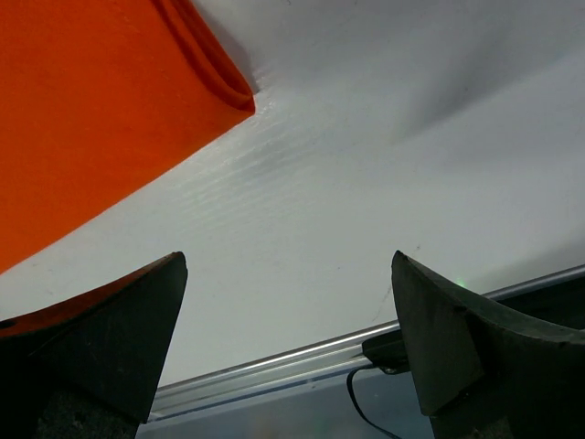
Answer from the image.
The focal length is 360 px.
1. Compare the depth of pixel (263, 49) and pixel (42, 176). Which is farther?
pixel (42, 176)
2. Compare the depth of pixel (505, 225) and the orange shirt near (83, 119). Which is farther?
pixel (505, 225)
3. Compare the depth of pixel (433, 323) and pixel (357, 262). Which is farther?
pixel (357, 262)
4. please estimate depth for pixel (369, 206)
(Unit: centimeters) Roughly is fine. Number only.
21
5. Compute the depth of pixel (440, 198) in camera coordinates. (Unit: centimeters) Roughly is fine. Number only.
20
